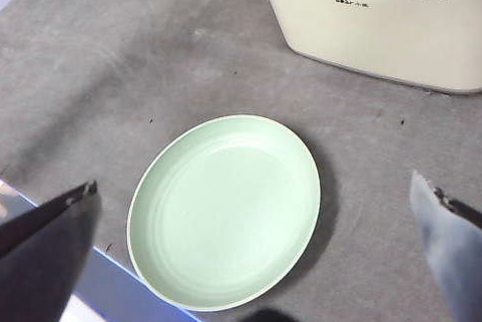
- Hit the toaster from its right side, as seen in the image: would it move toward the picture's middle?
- Yes
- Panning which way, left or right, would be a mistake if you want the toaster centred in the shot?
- Left
